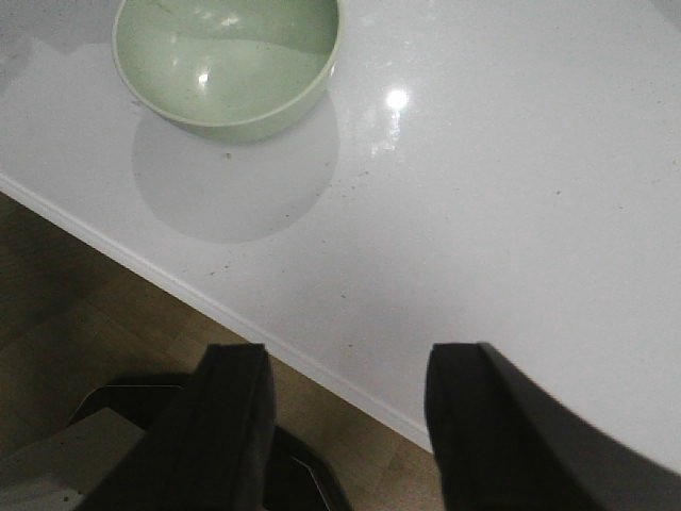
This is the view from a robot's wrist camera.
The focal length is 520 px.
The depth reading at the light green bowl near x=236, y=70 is 0.356 m.
